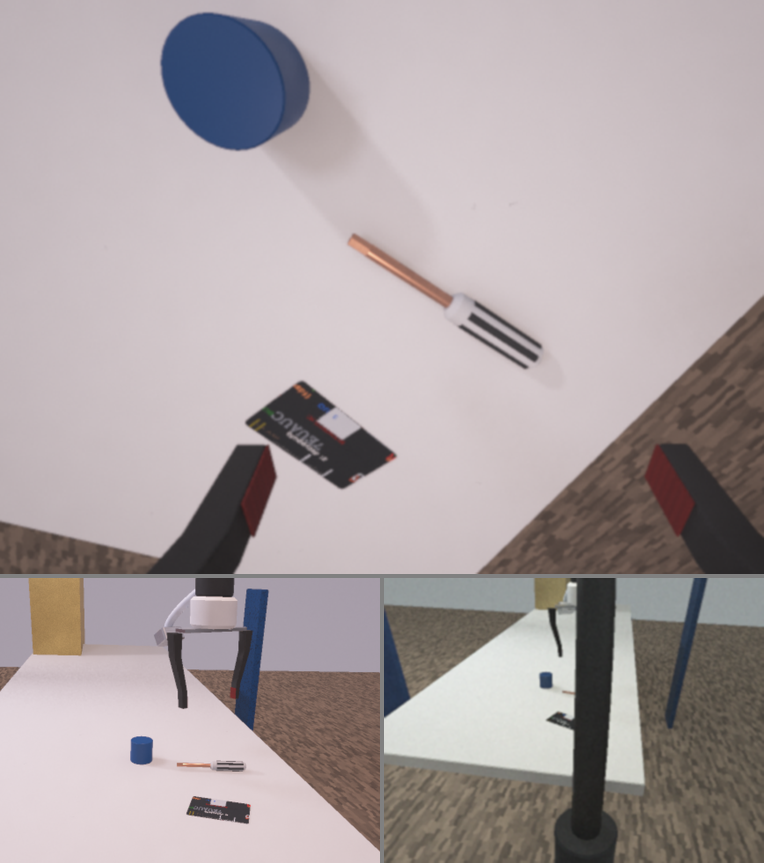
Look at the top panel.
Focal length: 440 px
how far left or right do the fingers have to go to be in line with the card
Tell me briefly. 7.8 cm left.
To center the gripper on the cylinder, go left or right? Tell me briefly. I'd say left.
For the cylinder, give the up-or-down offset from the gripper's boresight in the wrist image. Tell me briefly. About 9.1 cm up.
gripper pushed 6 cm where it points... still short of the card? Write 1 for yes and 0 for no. 1
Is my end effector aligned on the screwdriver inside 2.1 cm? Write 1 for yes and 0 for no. 1
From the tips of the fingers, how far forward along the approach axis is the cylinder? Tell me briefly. Approx. 7.5 cm.
